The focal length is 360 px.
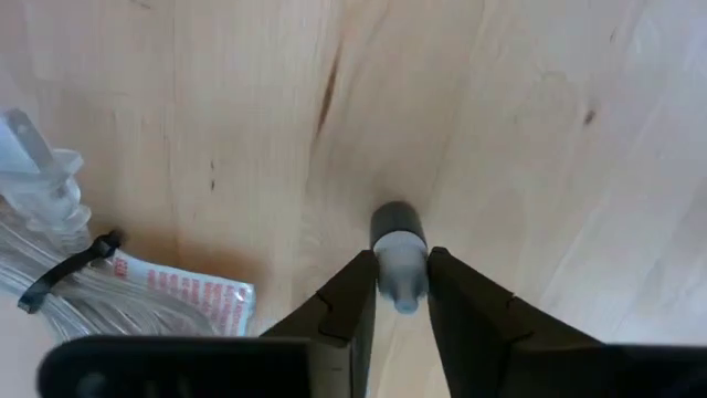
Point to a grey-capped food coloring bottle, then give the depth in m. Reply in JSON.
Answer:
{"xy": [398, 253], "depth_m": 0.098}

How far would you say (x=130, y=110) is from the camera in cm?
11.9

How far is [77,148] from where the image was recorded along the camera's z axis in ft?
0.405

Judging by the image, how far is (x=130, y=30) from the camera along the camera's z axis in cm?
11.0

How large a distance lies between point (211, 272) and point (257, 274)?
0.72 inches

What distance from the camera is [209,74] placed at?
11.6 cm

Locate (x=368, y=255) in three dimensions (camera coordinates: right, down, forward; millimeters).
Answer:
(3, 14, 98)

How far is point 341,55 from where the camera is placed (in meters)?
0.115

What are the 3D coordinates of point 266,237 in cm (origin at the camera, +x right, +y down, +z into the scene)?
(-3.5, 1.3, 13.8)

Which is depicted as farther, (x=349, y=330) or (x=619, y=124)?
(x=619, y=124)

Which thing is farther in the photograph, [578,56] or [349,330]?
[578,56]

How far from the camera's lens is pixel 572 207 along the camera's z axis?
0.445ft

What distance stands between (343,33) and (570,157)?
9.1 centimetres

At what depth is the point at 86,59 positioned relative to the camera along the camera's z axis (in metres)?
0.113

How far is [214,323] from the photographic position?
5.23 inches

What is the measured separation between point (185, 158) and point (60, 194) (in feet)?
0.124

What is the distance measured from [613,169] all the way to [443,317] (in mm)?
105

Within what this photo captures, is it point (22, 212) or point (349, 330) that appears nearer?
point (349, 330)
